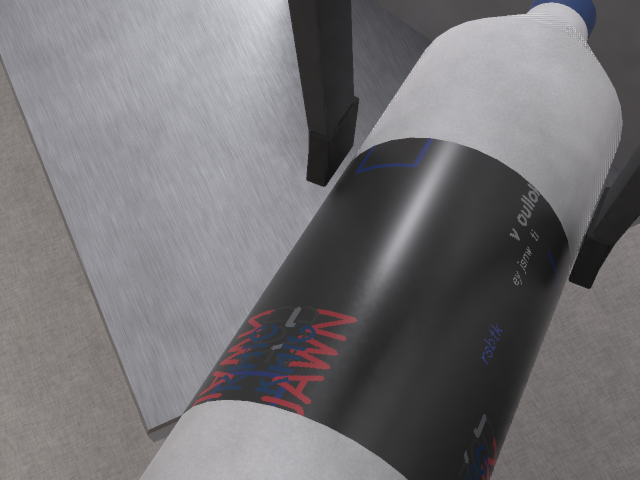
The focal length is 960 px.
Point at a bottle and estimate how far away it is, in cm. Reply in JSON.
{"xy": [420, 271], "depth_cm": 27.6}
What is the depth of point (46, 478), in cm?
116.9
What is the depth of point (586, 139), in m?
0.340
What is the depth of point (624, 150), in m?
0.611
